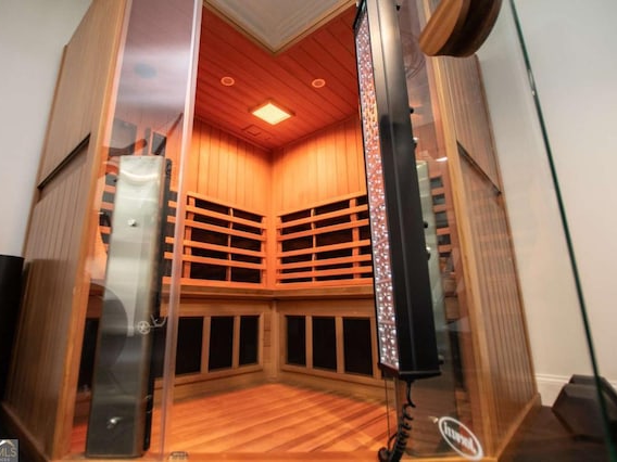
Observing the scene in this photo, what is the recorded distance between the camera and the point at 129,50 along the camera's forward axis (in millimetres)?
1354

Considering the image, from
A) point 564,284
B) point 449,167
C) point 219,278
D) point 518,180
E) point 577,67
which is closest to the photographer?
point 564,284

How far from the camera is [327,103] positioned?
2.44 m

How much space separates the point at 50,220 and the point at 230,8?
1.48 m

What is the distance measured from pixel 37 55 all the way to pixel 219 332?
83.0 inches

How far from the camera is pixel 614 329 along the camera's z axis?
1.41 meters

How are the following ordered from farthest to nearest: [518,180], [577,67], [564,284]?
[577,67] → [518,180] → [564,284]

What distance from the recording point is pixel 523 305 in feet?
5.01

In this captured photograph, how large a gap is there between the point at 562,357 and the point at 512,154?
3.35 feet

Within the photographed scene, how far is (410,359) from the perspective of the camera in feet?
2.13

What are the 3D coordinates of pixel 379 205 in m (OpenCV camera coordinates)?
(0.18, -0.07, 0.82)

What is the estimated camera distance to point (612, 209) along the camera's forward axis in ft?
5.02

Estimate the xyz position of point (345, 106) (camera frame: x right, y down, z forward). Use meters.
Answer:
(0.29, -0.96, 2.48)

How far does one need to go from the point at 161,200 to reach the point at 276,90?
147 centimetres

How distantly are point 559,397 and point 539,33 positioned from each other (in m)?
1.90

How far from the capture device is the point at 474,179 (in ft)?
4.49

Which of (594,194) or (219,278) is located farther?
(219,278)

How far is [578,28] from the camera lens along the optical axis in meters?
1.77

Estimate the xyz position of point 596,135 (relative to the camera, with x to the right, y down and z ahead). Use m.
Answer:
(1.41, -0.47, 1.62)

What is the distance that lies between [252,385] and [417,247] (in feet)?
6.66

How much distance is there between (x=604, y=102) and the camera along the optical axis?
1.64 meters

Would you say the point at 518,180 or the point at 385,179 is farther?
the point at 518,180

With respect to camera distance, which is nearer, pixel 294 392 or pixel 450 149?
pixel 450 149
